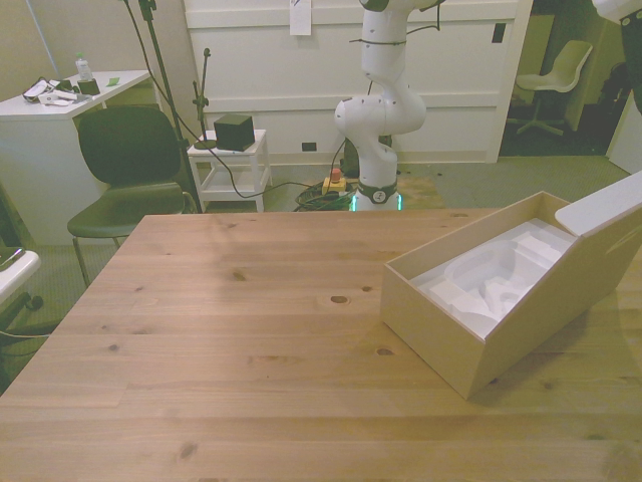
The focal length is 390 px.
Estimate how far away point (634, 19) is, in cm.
39.3
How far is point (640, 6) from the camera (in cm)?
38.2
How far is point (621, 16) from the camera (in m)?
0.398
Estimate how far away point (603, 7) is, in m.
0.388
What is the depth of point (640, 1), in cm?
37.5
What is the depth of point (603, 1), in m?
0.385
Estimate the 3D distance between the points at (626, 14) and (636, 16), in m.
0.009
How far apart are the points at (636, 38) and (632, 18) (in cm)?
2.0
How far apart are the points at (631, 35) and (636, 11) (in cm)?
2.1
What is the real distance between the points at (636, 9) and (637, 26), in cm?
1.6
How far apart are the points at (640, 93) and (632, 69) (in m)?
0.026
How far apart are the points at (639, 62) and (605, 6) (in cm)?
6.7
